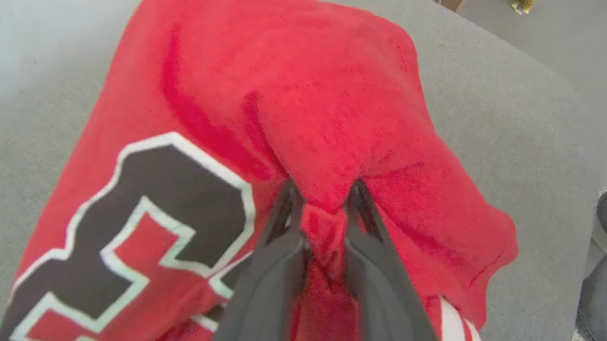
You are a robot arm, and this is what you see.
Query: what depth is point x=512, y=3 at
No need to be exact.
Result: About 114 cm
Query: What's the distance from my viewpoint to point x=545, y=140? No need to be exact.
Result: About 37 cm
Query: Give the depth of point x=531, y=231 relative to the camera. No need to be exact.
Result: About 32 cm
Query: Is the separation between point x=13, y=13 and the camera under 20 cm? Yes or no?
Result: No
